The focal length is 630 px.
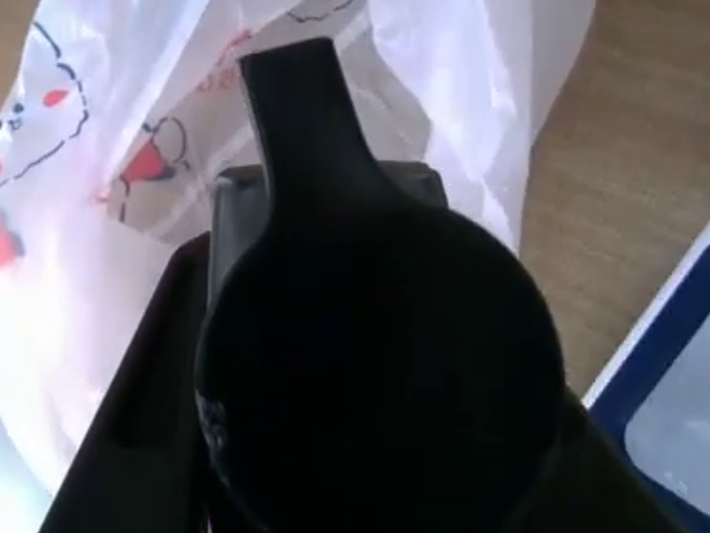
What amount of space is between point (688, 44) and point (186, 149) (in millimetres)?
240

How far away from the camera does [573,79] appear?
28.7cm

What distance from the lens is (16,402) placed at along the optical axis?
269 millimetres

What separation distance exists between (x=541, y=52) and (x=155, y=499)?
23.3 cm

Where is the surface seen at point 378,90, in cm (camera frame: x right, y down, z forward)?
(1.1, -8.5, 31.1)

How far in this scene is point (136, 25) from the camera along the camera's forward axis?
0.242m

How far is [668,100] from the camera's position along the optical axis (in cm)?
27.2

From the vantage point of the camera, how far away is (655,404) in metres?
0.202

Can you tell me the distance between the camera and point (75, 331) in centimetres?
30.0

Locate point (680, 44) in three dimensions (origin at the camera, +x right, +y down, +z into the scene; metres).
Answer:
(0.128, -0.088, 0.274)

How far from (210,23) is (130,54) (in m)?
0.060

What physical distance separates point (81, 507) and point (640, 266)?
245 mm

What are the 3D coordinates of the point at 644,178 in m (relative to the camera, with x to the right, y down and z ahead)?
(0.114, -0.035, 0.270)

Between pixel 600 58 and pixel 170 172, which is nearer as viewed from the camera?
pixel 600 58

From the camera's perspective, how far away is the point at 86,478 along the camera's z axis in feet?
0.238

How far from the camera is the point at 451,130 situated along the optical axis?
0.267m

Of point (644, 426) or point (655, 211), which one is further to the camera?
point (655, 211)

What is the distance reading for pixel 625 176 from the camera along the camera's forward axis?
273 mm

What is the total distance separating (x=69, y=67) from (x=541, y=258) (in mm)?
212

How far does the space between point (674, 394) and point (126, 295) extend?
25.4cm

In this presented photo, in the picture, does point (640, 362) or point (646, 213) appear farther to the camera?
point (646, 213)

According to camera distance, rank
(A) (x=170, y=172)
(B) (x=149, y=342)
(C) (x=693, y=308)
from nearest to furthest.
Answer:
(B) (x=149, y=342) → (C) (x=693, y=308) → (A) (x=170, y=172)

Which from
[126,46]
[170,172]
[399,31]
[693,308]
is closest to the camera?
[693,308]
